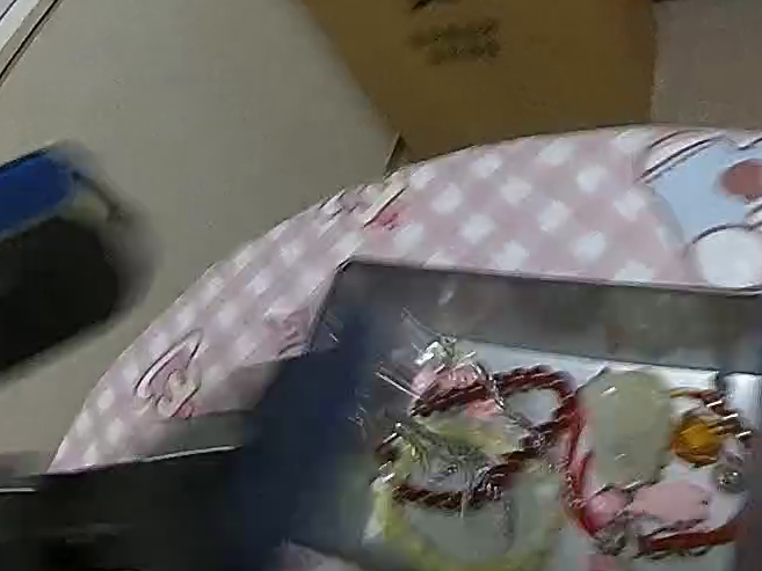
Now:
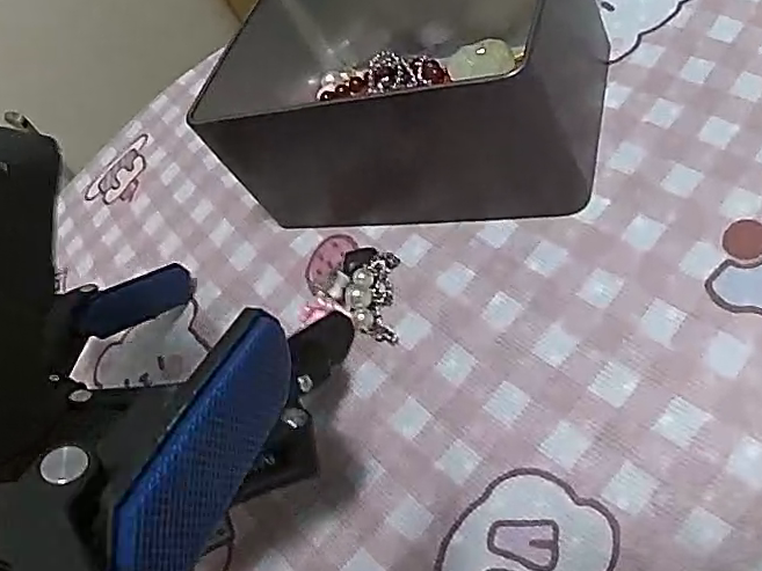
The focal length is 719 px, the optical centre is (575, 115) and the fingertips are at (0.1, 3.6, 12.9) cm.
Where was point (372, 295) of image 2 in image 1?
out of view
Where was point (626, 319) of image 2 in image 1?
out of view
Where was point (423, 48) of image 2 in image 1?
[559, 352]
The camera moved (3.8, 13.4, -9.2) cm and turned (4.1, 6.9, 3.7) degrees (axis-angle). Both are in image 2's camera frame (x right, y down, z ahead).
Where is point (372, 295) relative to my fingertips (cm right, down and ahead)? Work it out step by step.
Same point in image 1: out of view, so can't triangulate
Depth ~ 24.9 cm
Right of the camera ~ -7.4 cm
Down from the camera ~ 6.6 cm
From the fingertips = (right, down, depth) - fingertips = (-7.4, 6.6, 24.9) - (0.1, 3.6, 12.9) = (-7.5, 3.0, 12.0) cm
Between the fingers? no
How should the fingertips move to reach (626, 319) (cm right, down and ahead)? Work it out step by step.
Same point in image 1: out of view, so can't triangulate
Depth ~ 21.7 cm
Right of the camera ~ 1.6 cm
Down from the camera ~ 6.3 cm
From the fingertips = (right, down, depth) - fingertips = (1.6, 6.3, 21.7) - (0.1, 3.6, 12.9) = (1.5, 2.7, 8.8) cm
Between the fingers? no
